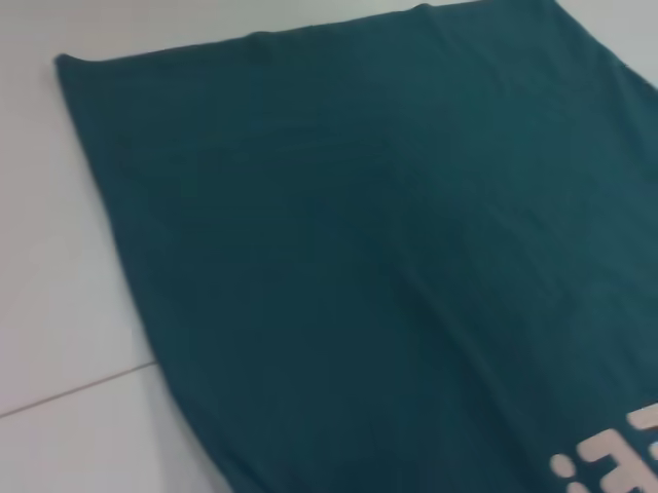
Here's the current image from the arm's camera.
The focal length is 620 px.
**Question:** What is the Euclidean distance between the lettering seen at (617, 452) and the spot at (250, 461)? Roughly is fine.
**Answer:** Approximately 8 in

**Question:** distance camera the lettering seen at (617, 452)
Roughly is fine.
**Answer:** Approximately 14 in

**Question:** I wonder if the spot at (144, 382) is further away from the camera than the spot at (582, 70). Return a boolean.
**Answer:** False

